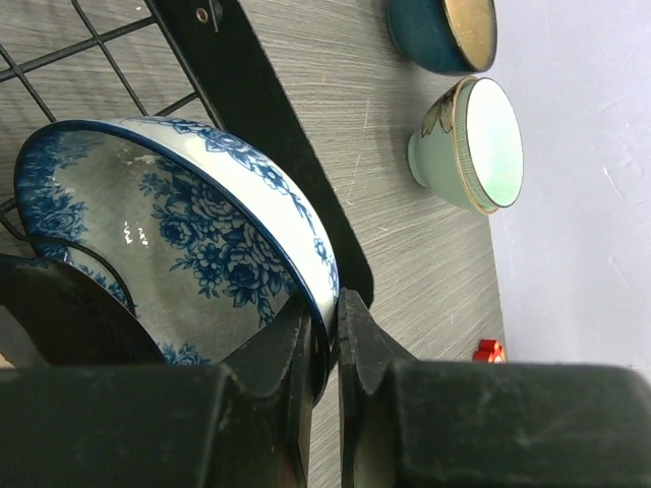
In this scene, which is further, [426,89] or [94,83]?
[426,89]

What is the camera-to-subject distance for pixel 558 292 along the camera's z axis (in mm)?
545

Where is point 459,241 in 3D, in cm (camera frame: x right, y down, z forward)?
(14.7, -0.3, 48.1)

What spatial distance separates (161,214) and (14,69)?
7.5 cm

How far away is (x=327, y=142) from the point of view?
0.32 m

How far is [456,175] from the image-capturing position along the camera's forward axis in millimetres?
351

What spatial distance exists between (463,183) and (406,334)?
5.45 inches

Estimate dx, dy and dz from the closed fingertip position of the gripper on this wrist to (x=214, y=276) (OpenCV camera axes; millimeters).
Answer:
(-43, -6, 22)

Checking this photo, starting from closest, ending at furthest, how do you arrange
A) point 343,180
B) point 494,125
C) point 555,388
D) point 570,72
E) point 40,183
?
point 555,388 → point 40,183 → point 343,180 → point 494,125 → point 570,72

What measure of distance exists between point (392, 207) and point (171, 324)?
244mm

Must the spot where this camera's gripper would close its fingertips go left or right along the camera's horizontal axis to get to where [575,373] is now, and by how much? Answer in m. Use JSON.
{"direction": "right", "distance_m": 0.020}

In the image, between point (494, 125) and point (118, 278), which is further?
point (494, 125)

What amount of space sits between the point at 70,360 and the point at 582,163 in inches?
21.47

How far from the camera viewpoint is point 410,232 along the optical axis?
1.323 feet

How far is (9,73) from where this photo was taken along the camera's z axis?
0.530 feet

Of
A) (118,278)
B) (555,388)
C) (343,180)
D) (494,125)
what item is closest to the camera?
(555,388)

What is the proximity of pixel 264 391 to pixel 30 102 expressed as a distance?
17.9 centimetres

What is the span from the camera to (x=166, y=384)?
3.4 centimetres

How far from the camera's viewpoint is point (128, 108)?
0.21m

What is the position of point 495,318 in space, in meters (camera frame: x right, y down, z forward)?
(0.215, 0.094, 0.549)

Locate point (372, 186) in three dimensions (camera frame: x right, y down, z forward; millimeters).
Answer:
(39, -47, 362)

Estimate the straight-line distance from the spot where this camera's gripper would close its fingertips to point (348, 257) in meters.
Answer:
0.08

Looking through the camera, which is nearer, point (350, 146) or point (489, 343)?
point (350, 146)

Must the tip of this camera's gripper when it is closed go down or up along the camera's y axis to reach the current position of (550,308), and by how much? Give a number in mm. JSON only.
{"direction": "down", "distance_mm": 64}

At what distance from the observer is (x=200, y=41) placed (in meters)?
0.19

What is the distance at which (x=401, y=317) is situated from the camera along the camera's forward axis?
381 millimetres

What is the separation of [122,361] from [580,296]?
21.88 inches
